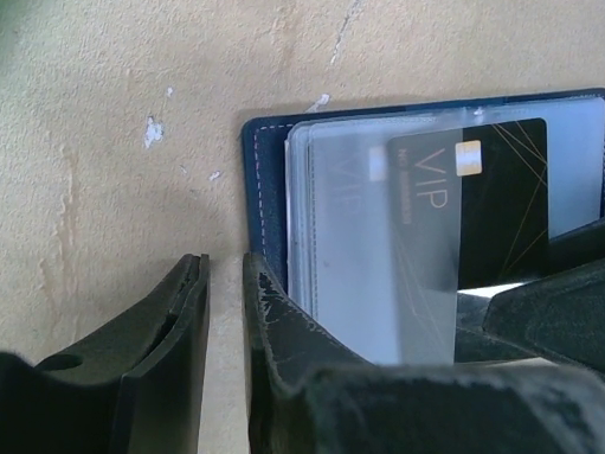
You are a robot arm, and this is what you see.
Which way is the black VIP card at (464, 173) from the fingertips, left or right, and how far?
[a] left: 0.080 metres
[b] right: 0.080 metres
[b]
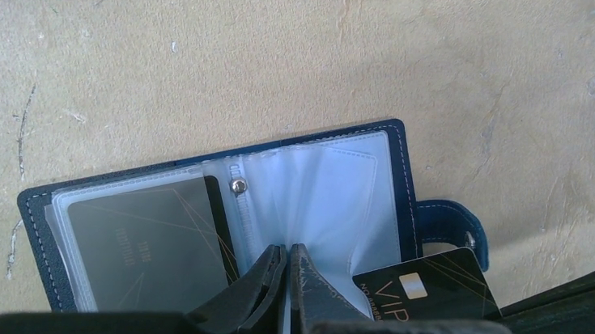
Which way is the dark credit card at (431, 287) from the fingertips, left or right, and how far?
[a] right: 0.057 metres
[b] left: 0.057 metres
[a]
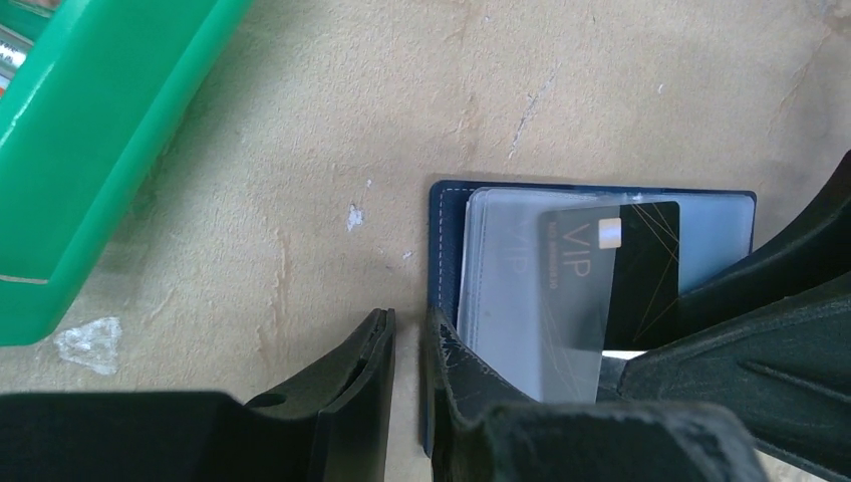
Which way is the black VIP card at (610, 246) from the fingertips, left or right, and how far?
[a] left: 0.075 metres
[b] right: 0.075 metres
[b]
